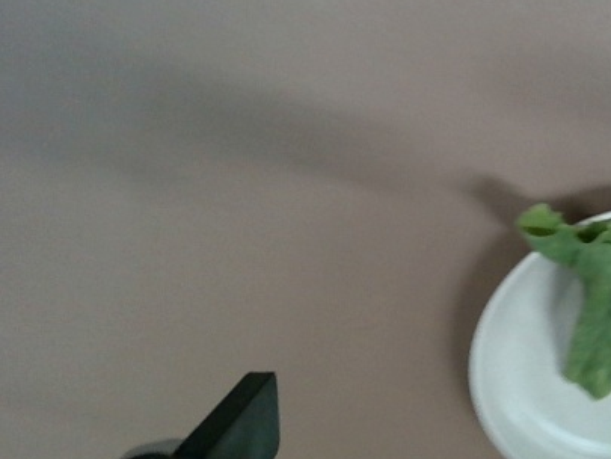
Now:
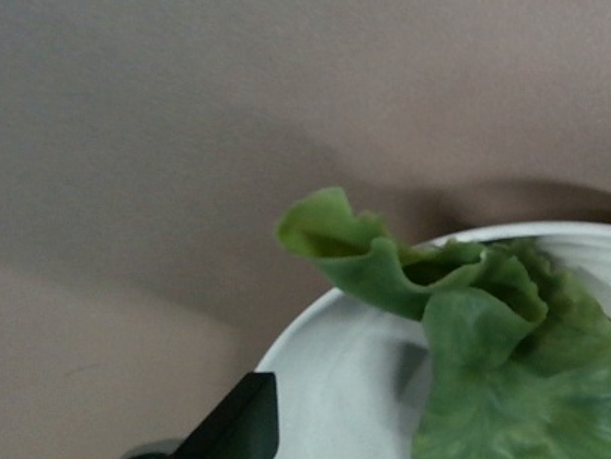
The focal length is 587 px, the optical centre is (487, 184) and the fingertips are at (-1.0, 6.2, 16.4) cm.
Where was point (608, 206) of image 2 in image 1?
out of view
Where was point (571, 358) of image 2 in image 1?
out of view
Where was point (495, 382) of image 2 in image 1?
out of view
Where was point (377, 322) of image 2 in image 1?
[544, 270]
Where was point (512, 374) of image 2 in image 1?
out of view
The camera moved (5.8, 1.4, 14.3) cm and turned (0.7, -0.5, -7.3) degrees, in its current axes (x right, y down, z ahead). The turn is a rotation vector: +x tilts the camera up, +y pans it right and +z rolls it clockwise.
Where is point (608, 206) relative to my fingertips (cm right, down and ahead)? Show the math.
Same point in image 1: out of view, so can't triangulate
Depth by eye ≈ 16.9 cm
Right of the camera = (x − centre x) × depth ÷ focal length = (608 − 487) × 16.9 ÷ 587 = 3.5 cm
Down from the camera = (y − centre y) × depth ÷ focal length = (206 − 184) × 16.9 ÷ 587 = 0.6 cm
From the fingertips = (right, down, depth) − fingertips = (3.5, 0.6, 16.9) − (-1.0, 6.2, 16.4) = (4.5, -5.6, 0.5) cm
Between the fingers? no
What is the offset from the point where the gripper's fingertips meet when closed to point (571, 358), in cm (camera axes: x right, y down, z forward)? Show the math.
Same point in image 1: out of view, so can't triangulate
Depth by eye ≈ 15.9 cm
Right of the camera = (x − centre x) × depth ÷ focal length = (571 − 487) × 15.9 ÷ 587 = 2.3 cm
Down from the camera = (y − centre y) × depth ÷ focal length = (358 − 184) × 15.9 ÷ 587 = 4.7 cm
From the fingertips = (right, down, depth) − fingertips = (2.3, 4.7, 15.9) − (-1.0, 6.2, 16.4) = (3.3, -1.5, -0.5) cm
Between the fingers? maybe
